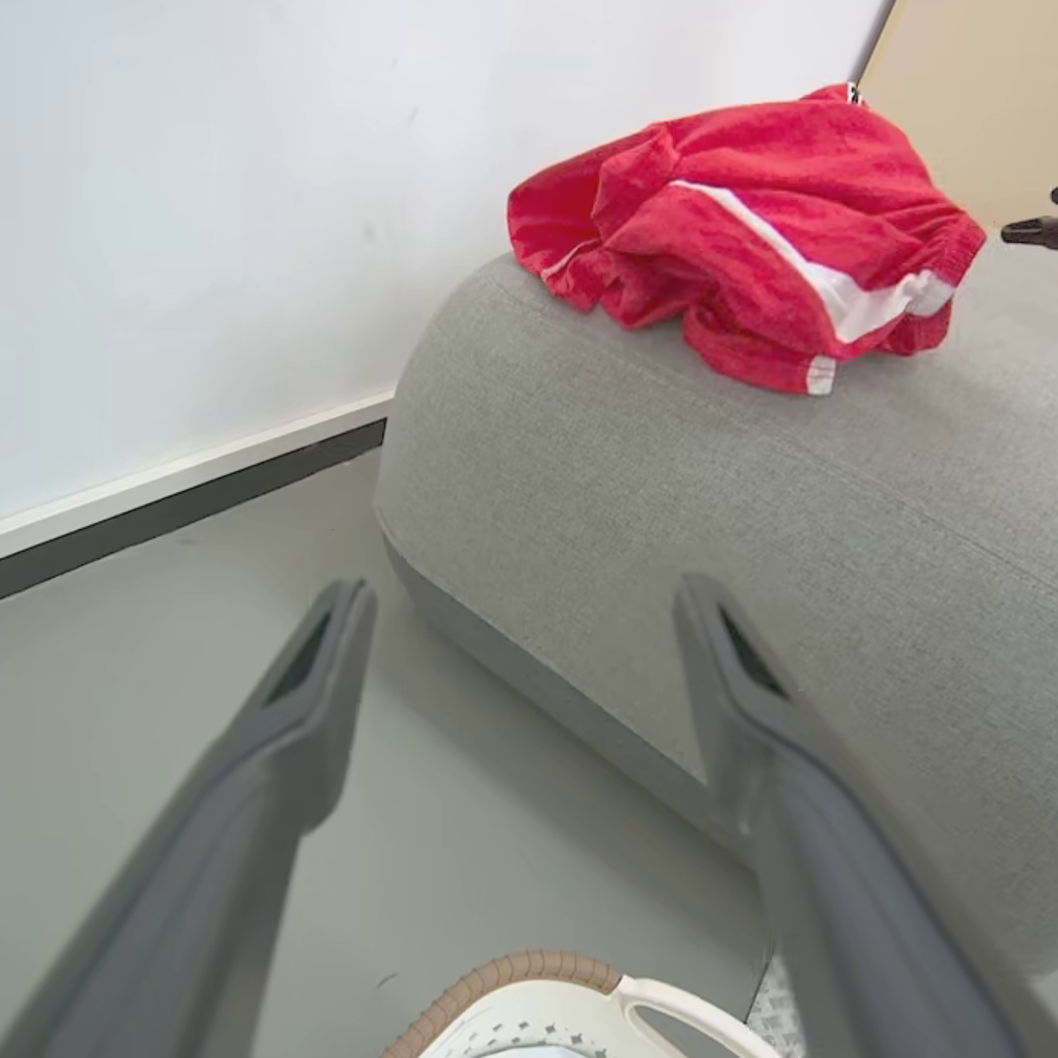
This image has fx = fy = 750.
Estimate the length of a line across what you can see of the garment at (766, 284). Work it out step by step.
True size ≈ 17.3 cm
Edge pixels: (697, 115), (811, 392)
Size in pixels = √((811 - 697)² + (392 - 115)²) = 300 px
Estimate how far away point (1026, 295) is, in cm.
65.1
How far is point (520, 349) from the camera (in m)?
0.465
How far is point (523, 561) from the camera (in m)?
0.495
